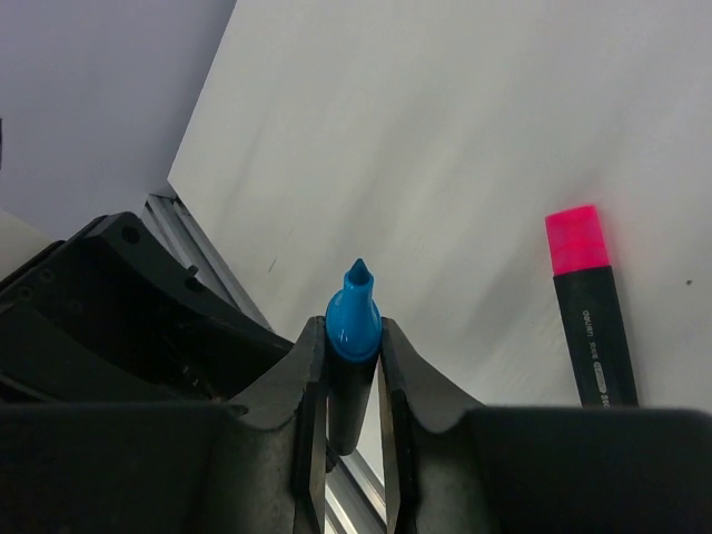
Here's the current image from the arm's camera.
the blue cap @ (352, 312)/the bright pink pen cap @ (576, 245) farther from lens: the bright pink pen cap
